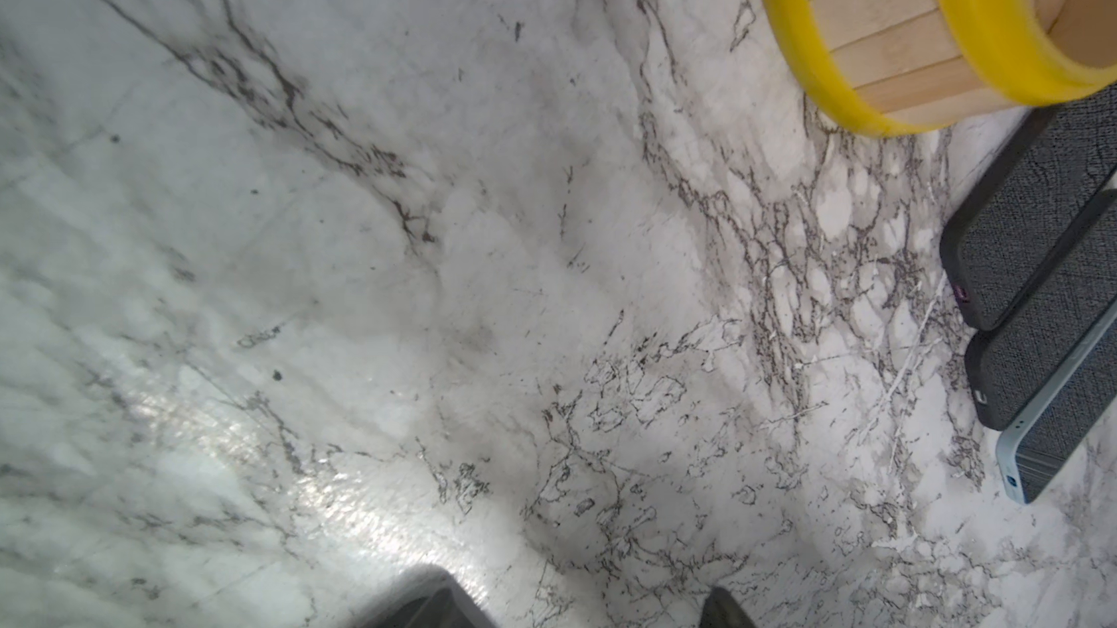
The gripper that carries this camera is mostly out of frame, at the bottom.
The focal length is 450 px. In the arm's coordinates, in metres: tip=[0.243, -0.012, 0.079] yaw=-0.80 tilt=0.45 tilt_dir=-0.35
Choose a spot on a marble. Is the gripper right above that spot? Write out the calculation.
Marble: pixel (414, 264)
Going straight down, the gripper lands at: (485, 456)
Error right in the picture ≈ -0.018 m
Error up in the picture ≈ 0.065 m
Picture right, in the arm's axes = (cos(yaw), sin(yaw)) = (cos(-0.80), sin(-0.80)) = (0.697, -0.717)
Picture up, in the arm's axes = (-sin(yaw), cos(yaw)) = (0.717, 0.697)
Move = error right · picture right + error up · picture up = -0.018 · (0.697, -0.717) + 0.065 · (0.717, 0.697) = (0.034, 0.058) m
Goal = tip + move = (0.243, -0.012) + (0.034, 0.058) = (0.277, 0.046) m
Distance to move = √(0.034² + 0.058²) = 0.067 m
Lined up (within 0.02 m)? 0.067 ≥ 0.02, so no
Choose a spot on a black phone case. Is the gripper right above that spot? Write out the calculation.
Black phone case: pixel (1060, 159)
Going straight down, the gripper lands at: (485, 456)
Error right in the picture ≈ 0.312 m
Error up in the picture ≈ 0.108 m
Picture right, in the arm's axes = (cos(yaw), sin(yaw)) = (cos(-0.80), sin(-0.80)) = (0.697, -0.717)
Picture up, in the arm's axes = (-sin(yaw), cos(yaw)) = (0.717, 0.697)
Move = error right · picture right + error up · picture up = 0.312 · (0.697, -0.717) + 0.108 · (0.717, 0.697) = (0.295, -0.148) m
Goal = tip + move = (0.243, -0.012) + (0.295, -0.148) = (0.538, -0.160) m
Distance to move = √(0.295² + (-0.148)²) = 0.330 m
Lined up (within 0.02 m)? 0.330 ≥ 0.02, so no
